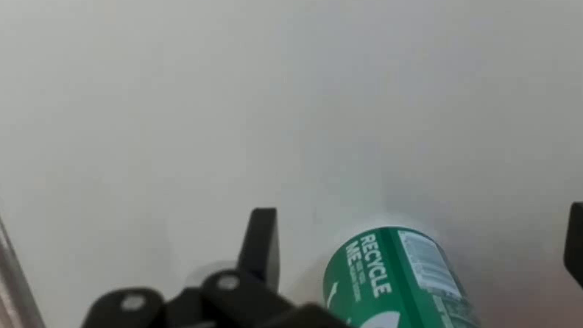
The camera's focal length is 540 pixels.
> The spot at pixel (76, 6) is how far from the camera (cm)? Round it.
Depth: 20 cm.
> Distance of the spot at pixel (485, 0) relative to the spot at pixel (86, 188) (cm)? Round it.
Around 17 cm, point to point.
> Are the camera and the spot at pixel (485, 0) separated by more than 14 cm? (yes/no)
Yes.
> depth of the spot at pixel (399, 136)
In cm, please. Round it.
The depth is 22 cm.
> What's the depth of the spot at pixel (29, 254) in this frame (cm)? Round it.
24 cm from the camera.
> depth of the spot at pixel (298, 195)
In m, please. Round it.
0.23 m or so.
